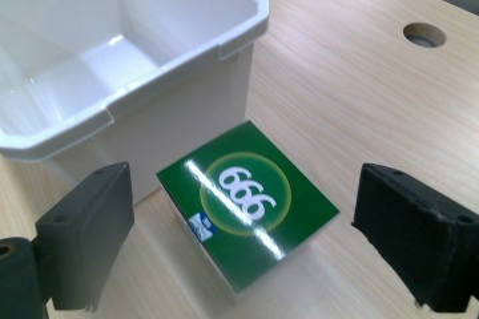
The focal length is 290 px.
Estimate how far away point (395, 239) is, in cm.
8.0
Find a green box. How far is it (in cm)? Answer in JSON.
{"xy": [252, 208], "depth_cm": 16.6}
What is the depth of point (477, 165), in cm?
25.5
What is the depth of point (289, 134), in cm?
28.1
